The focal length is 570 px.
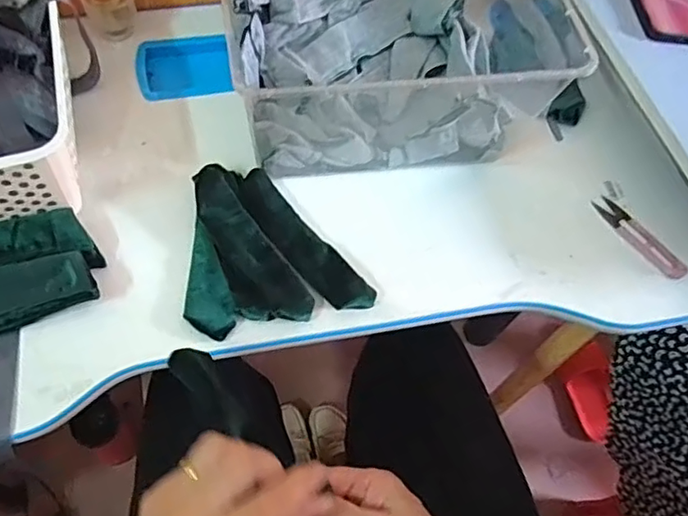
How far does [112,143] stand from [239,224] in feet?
0.575

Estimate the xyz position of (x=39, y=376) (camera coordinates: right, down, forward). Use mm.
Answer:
(-251, 97, 442)

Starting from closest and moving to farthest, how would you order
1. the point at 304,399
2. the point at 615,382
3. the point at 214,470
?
1. the point at 214,470
2. the point at 615,382
3. the point at 304,399

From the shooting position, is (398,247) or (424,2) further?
(424,2)

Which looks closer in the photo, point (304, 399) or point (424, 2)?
point (424, 2)

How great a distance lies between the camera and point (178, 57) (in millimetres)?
644

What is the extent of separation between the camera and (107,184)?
53.9 cm

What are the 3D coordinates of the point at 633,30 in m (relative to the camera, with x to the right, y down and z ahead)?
(0.302, -0.240, 0.641)

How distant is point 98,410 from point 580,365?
954 millimetres

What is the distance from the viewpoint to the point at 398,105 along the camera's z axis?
59.8 centimetres

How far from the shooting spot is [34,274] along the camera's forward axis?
45.8cm

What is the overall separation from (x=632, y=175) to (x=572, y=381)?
0.668 m

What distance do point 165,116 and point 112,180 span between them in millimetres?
98

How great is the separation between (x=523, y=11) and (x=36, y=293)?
63.1cm

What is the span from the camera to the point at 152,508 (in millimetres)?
288

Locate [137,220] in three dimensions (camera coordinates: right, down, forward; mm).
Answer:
(-199, -36, 528)

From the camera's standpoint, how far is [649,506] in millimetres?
832

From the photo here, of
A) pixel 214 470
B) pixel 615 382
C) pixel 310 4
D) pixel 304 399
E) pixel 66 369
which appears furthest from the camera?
pixel 304 399

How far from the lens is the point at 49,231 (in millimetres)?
474

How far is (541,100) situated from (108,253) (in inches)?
18.68

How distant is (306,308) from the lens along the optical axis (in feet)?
1.605

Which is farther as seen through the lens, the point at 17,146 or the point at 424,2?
the point at 424,2

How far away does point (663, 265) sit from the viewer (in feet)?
1.892
